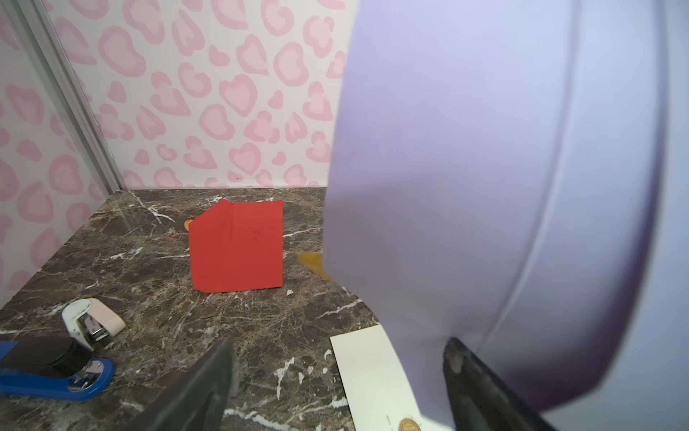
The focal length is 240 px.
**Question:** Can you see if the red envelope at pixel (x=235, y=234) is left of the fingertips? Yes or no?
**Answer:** yes

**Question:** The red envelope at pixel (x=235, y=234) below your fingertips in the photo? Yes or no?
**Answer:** No.

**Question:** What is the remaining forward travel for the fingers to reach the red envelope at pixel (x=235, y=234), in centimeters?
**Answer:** That'd be 32.0 cm.

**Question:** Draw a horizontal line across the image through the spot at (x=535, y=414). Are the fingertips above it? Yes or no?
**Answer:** Yes.

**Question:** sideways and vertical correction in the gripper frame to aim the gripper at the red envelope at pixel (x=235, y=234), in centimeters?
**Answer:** Shift 18.6 cm left and 14.3 cm down.

